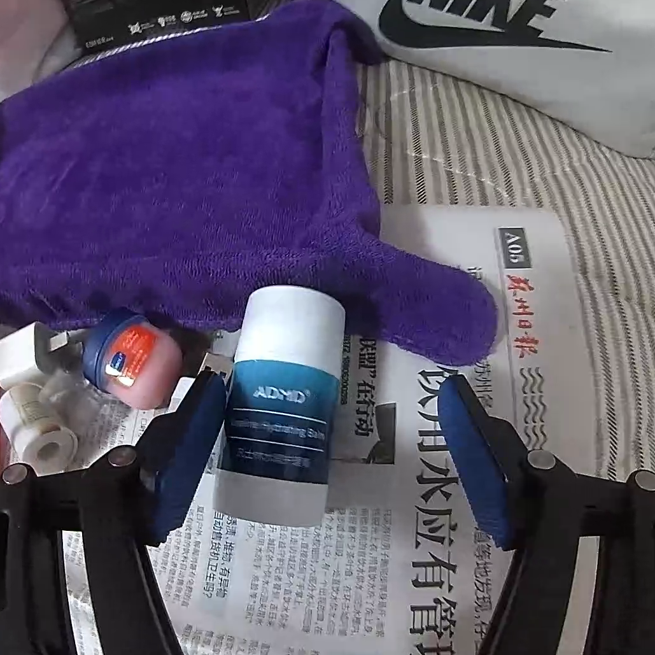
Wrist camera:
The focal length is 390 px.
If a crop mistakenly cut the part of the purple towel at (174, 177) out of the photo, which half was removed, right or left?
left
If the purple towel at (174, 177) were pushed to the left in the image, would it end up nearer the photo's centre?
no
